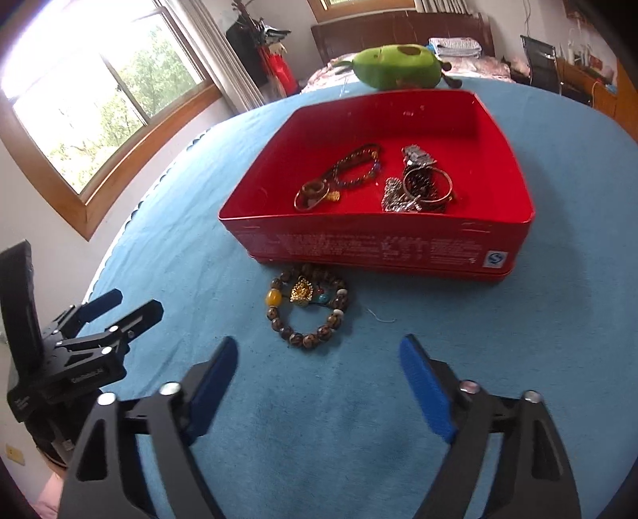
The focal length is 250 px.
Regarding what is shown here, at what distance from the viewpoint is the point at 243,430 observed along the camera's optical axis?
16.5 centimetres

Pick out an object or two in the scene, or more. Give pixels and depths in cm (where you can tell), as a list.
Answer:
- brown ring (315, 192)
- watch (419, 158): 23.3 cm
- silver chain (397, 196)
- short loose thread (386, 321)
- red tray (375, 248): 17.1 cm
- blue-covered table (359, 419): 14.5 cm

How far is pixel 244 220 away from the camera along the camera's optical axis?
7.49 inches

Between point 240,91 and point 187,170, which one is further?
point 240,91

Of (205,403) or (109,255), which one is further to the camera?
(109,255)

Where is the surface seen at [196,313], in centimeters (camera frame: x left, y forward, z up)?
(13.7, 24.7, -4.6)

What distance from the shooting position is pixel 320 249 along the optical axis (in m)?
0.195

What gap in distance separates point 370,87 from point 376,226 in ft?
1.611

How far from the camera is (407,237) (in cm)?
15.0

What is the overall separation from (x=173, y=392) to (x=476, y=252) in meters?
0.179

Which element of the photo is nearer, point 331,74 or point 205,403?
point 205,403

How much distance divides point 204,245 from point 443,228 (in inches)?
11.34

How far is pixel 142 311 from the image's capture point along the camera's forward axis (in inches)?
5.78

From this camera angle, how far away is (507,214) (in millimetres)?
157

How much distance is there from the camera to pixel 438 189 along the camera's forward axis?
21.6cm

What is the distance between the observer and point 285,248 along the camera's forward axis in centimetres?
21.0

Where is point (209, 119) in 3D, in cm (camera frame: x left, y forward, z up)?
(82.9, 145.2, 115.4)

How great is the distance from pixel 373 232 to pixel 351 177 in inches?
5.76
